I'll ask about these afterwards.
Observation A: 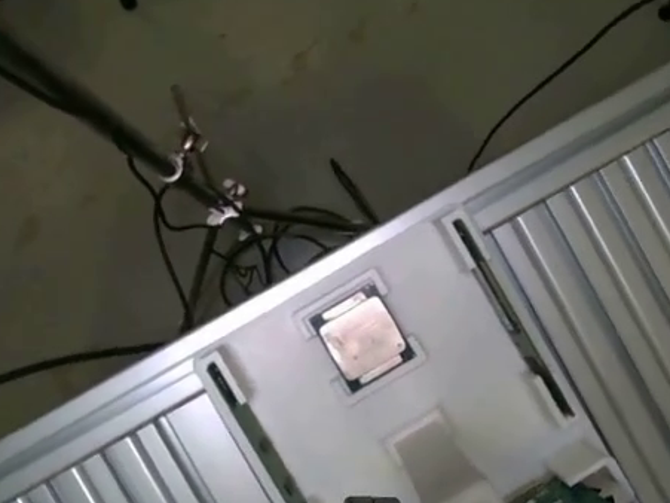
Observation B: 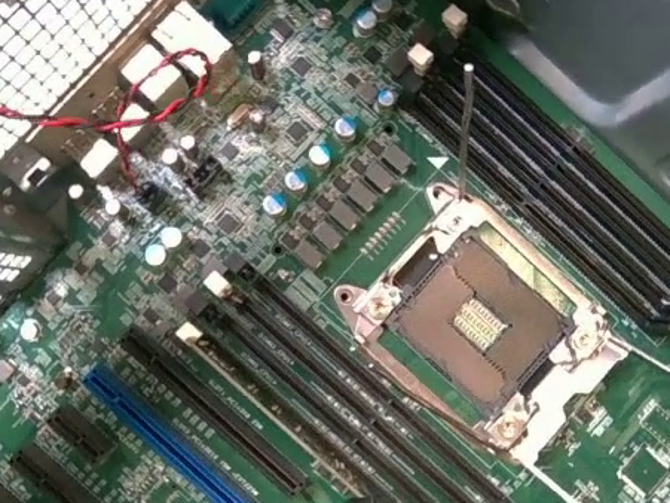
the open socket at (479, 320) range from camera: 0.236 m.
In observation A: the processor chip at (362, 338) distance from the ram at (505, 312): 0.086 m.
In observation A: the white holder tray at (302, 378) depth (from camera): 0.359 m.
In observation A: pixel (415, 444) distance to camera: 0.330 m.
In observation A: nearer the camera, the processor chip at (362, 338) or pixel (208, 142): The processor chip at (362, 338).
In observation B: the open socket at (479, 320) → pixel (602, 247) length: 0.058 m.
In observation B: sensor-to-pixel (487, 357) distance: 0.233 m.
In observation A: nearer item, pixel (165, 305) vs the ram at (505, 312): The ram at (505, 312).
